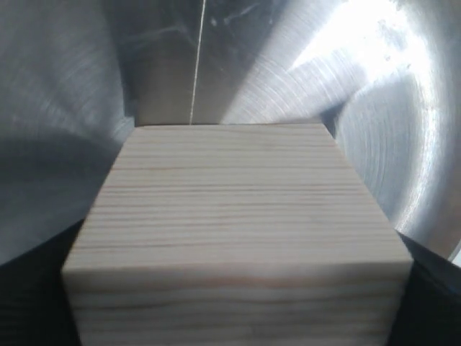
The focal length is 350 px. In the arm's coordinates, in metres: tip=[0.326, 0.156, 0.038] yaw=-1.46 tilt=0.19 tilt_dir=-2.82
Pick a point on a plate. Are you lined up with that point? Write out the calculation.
Plate: at (65, 108)
Where the gripper would land: (228, 184)
Offset right in the picture ~ -0.064 m
Offset up in the picture ~ 0.034 m
Picture right, in the arm's axes = (cos(yaw), sin(yaw)) = (cos(-1.46), sin(-1.46)) = (0.111, -0.994)
Picture up, in the arm's axes = (-sin(yaw), cos(yaw)) = (0.994, 0.111)
Move = offset right * picture right + offset up * picture up = -0.064 * (0.111, -0.994) + 0.034 * (0.994, 0.111) = (0.027, 0.067) m
Target = tip + move = (0.326, 0.156) + (0.027, 0.067) = (0.353, 0.223) m
Distance to move = sqrt(0.027**2 + 0.067**2) = 0.072 m
Lined up (within 0.02 m)? 0.072 >= 0.02, so no
